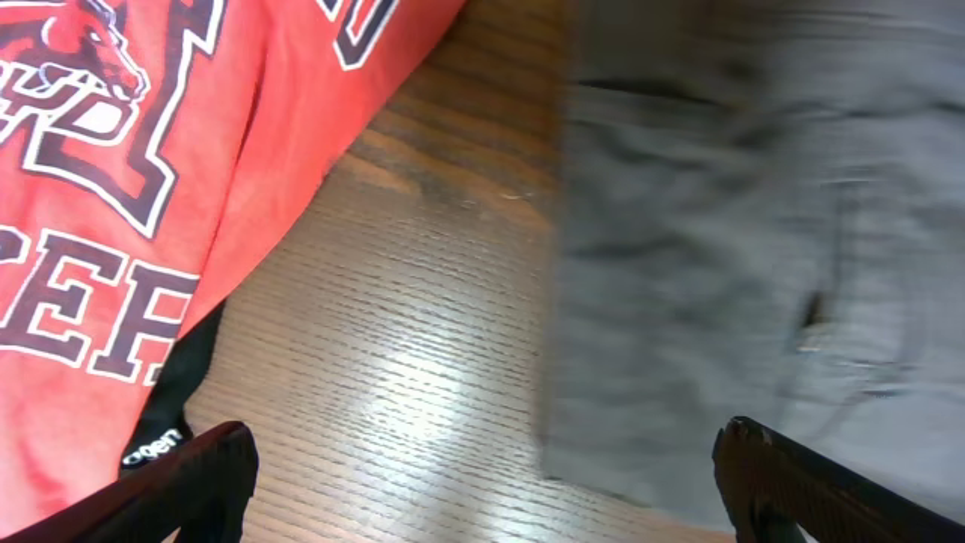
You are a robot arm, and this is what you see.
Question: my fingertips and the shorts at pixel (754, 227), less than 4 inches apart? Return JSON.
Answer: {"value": false}

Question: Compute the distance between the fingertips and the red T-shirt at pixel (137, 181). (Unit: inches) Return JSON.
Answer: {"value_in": 6.9}

